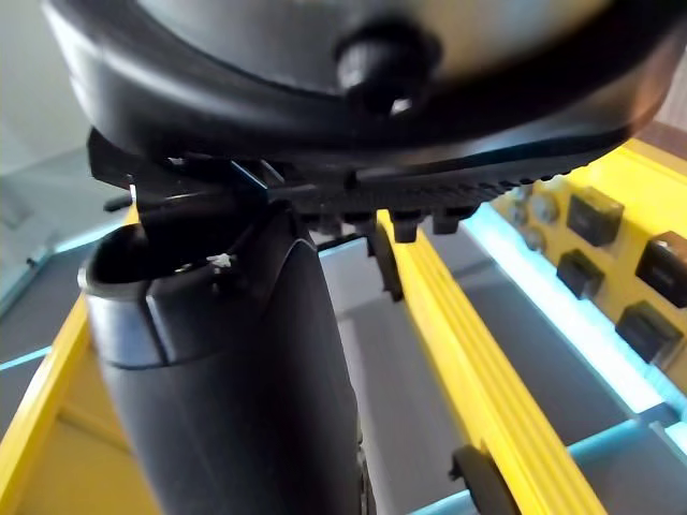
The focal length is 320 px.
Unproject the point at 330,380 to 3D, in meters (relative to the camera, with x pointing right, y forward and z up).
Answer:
(-0.005, 0.079, -0.029)

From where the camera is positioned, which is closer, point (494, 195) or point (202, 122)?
point (202, 122)

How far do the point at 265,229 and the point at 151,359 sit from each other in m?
0.03

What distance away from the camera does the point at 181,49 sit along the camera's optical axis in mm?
47

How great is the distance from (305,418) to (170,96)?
0.207 ft

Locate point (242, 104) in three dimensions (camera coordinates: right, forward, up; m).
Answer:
(-0.017, 0.051, 0.025)

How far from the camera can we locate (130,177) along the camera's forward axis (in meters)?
0.06

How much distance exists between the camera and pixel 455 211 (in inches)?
3.37

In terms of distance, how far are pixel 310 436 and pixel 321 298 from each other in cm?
3.2

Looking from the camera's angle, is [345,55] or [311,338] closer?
[345,55]

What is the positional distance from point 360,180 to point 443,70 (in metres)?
0.03

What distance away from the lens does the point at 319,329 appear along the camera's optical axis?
7.9 cm

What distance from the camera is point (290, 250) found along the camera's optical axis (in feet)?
0.23

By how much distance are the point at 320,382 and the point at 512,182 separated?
62 mm

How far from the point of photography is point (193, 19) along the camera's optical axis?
0.146ft

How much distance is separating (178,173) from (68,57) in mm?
22

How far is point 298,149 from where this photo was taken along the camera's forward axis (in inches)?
2.23

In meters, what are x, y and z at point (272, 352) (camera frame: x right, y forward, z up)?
(-0.014, 0.060, -0.017)

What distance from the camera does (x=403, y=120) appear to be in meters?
0.05

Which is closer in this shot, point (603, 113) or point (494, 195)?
point (603, 113)

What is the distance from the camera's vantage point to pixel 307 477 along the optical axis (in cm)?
6.7
